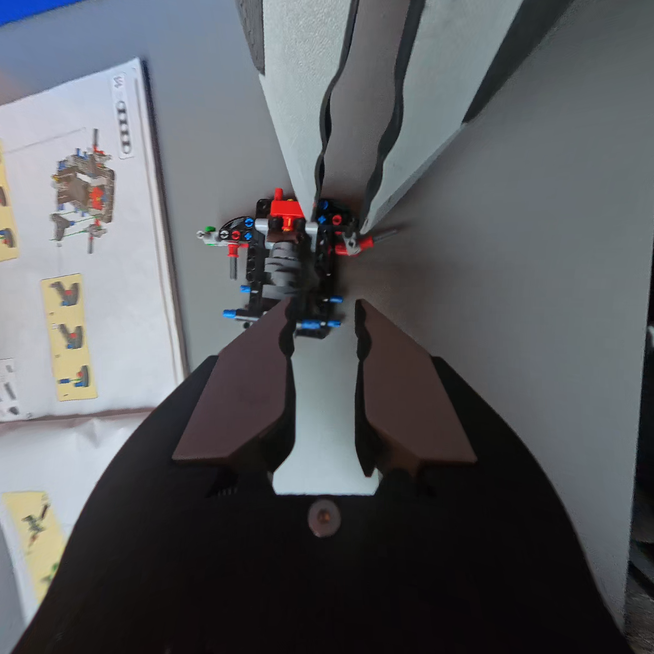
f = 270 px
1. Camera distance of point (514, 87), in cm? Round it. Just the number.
16
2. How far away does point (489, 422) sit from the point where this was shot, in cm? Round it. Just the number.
7
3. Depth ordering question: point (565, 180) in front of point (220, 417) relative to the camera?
Nope
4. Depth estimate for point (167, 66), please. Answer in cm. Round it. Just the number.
20
